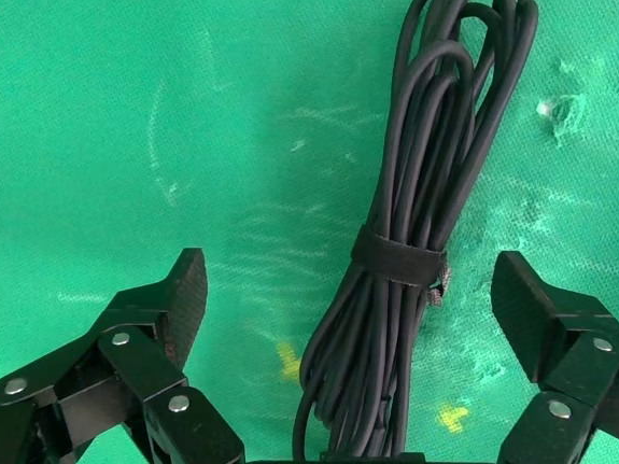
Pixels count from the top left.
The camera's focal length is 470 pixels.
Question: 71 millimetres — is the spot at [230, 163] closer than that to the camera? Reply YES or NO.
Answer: NO

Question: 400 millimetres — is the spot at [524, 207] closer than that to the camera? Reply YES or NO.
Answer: YES

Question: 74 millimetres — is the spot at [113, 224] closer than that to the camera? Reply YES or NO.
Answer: NO

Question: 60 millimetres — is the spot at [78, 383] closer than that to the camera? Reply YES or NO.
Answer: NO

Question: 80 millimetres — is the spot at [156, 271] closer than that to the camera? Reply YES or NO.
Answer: NO

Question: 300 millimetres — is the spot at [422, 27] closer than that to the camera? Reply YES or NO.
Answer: YES

